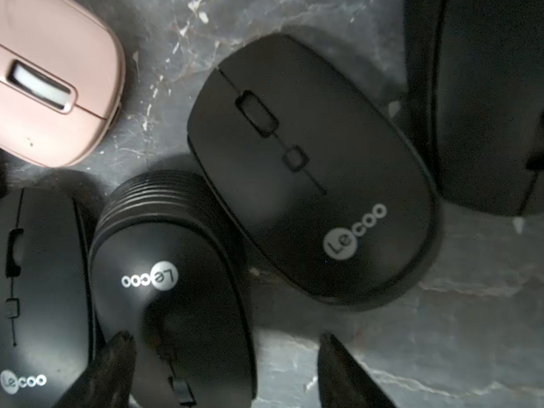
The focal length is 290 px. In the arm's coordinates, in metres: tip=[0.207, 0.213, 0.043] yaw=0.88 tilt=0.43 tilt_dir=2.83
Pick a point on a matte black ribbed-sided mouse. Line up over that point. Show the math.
Matte black ribbed-sided mouse: at (174, 292)
Spot straight below the gripper: (235, 329)
Gap right in the picture ≈ -0.020 m
Gap up in the picture ≈ 0.013 m
Picture right, in the arm's axes = (cos(yaw), sin(yaw)) = (cos(0.88), sin(0.88)) = (0.637, 0.771)
Picture up, in the arm's axes = (-sin(yaw), cos(yaw)) = (-0.771, 0.637)
Move = gap right * picture right + gap up * picture up = -0.020 * (0.637, 0.771) + 0.013 * (-0.771, 0.637) = (-0.023, -0.007) m
New position = tip + move = (0.207, 0.213) + (-0.023, -0.007) = (0.184, 0.206) m
Distance to move = sqrt((-0.023)^2 + (-0.007)^2) = 0.024 m
Lined up before moving (within 0.02 m)? 0.024 >= 0.02, so no
